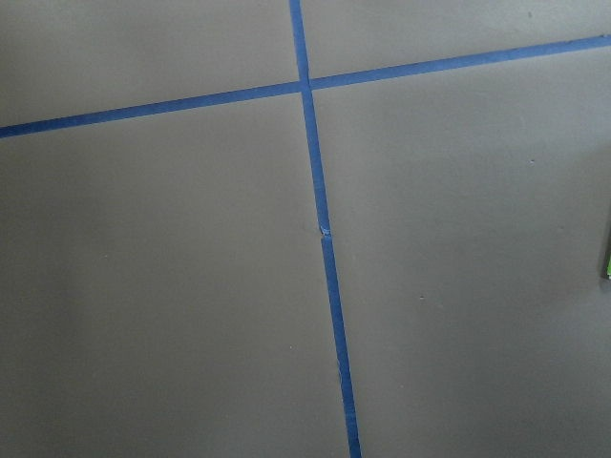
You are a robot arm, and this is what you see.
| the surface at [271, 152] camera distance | 40.5cm |
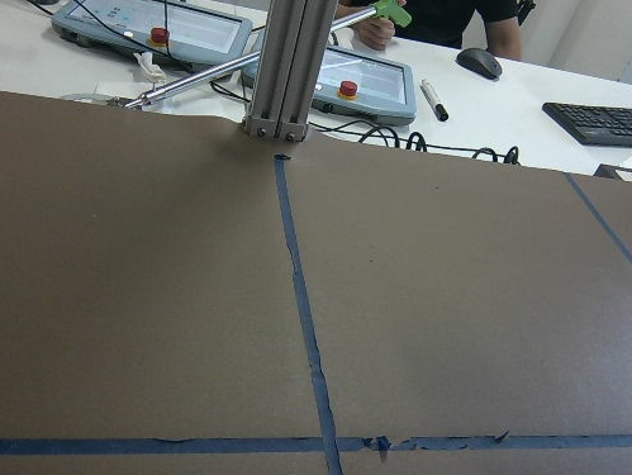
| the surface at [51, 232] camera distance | 47.3cm |
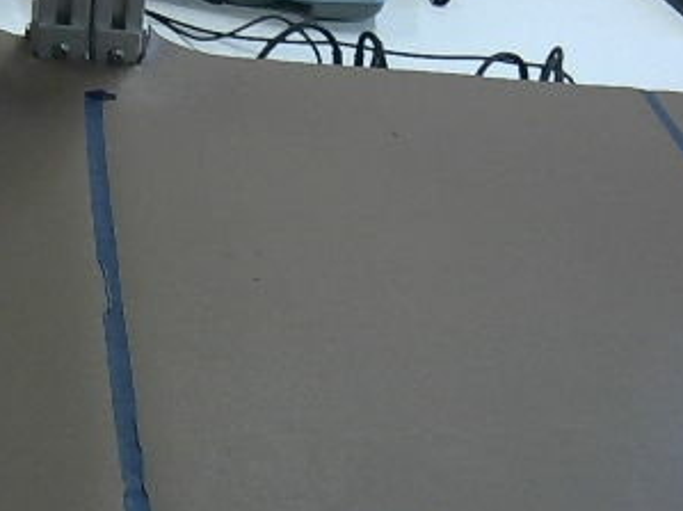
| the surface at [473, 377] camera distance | 51.9cm |
